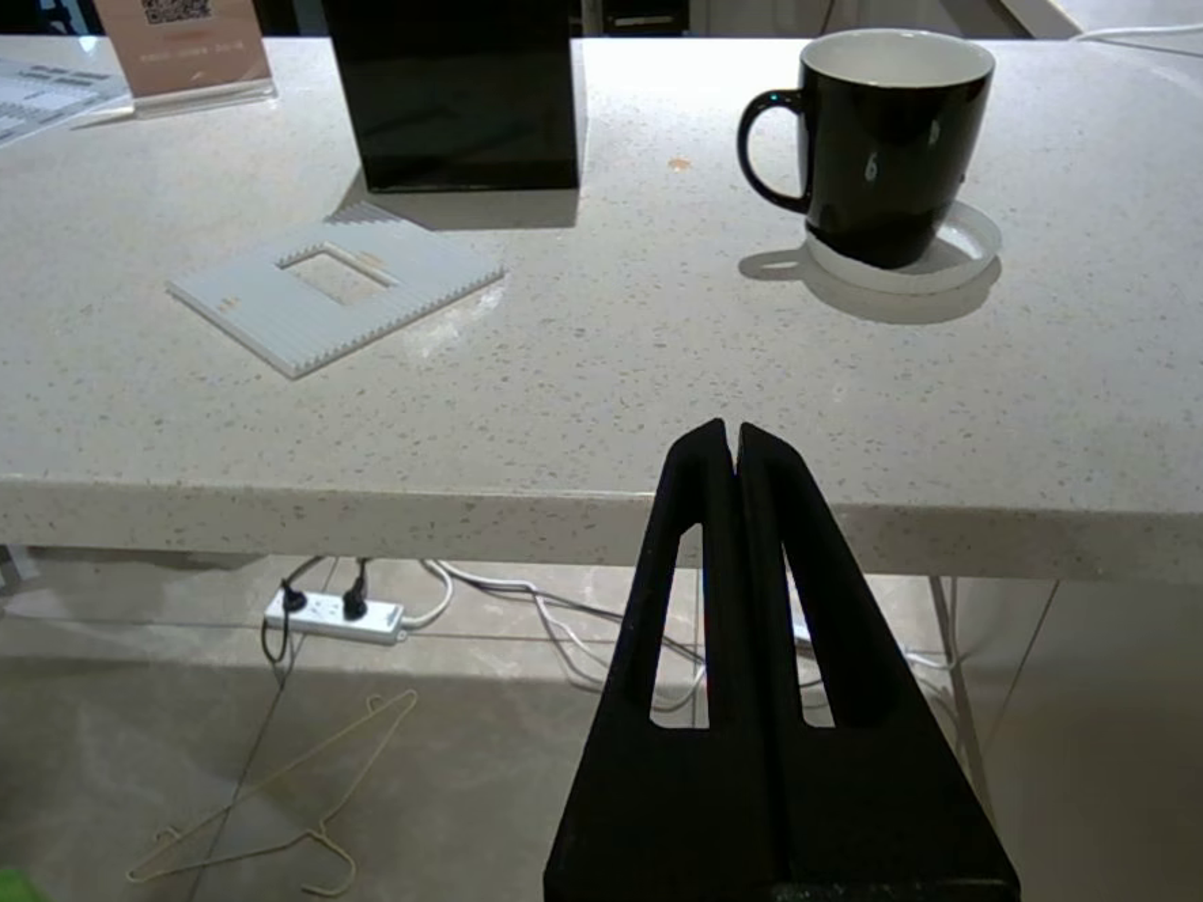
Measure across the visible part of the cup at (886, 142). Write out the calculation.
True span ≈ 11.0 cm
Opposite edges: (759, 96), (966, 171)
Apparent span = √((966 - 759)² + (171 - 96)²) = 220 px
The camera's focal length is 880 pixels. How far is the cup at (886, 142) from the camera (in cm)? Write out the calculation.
Distance = focal length × true span / apparent span = 880 × 11.0 / 220 = 44.0 cm
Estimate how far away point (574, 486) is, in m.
0.348
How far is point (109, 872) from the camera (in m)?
1.142
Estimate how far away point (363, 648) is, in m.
1.365
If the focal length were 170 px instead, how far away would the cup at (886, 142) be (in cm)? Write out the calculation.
Distance = focal length × true span / apparent span = 170 × 11.0 / 220 = 8.5 cm
